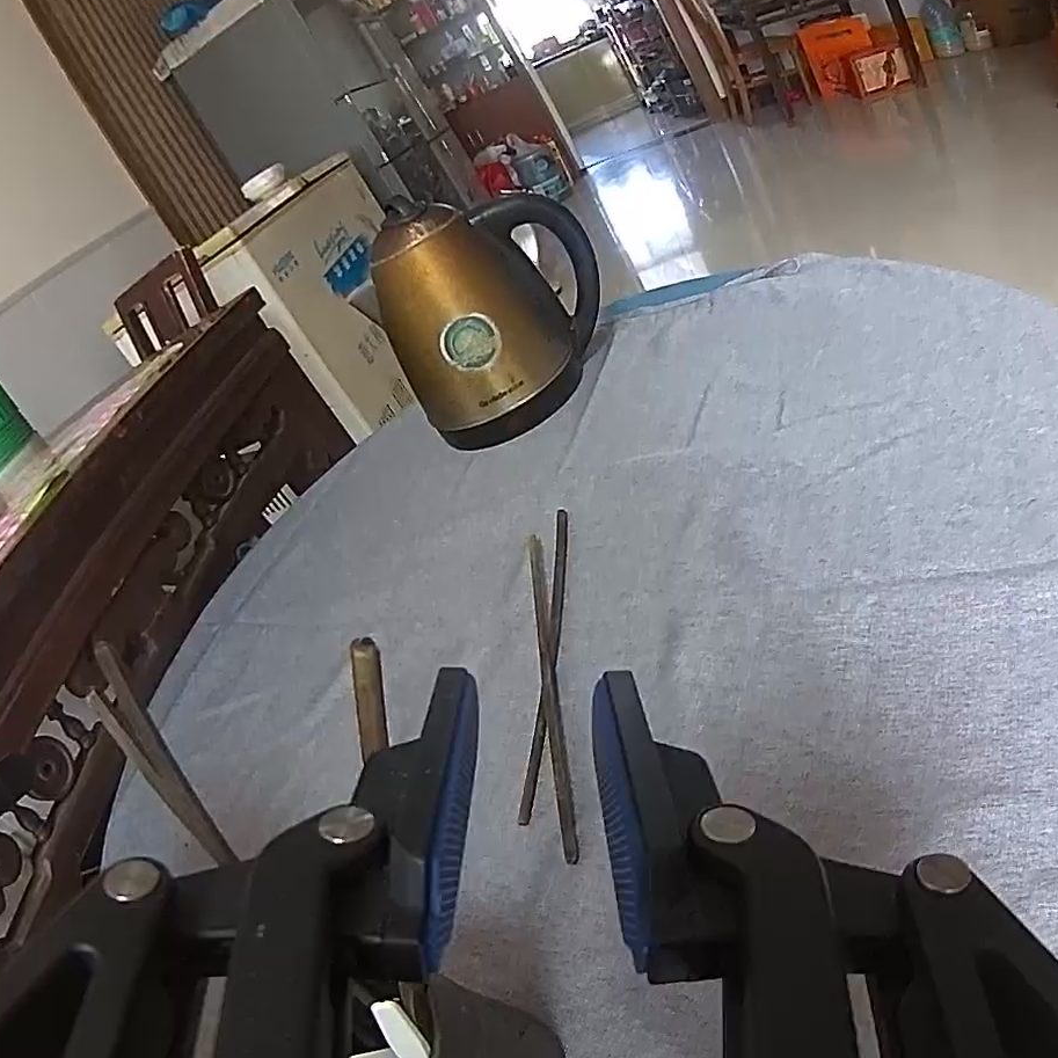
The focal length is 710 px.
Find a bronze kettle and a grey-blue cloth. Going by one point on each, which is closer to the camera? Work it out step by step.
Bronze kettle: at (484, 342), depth ≈ 60.7 cm
Grey-blue cloth: at (903, 552), depth ≈ 34.8 cm
Comparison: 34.8 < 60.7
Answer: grey-blue cloth
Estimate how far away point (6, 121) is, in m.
1.583
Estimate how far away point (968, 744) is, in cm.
25.4
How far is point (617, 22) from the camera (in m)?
3.889
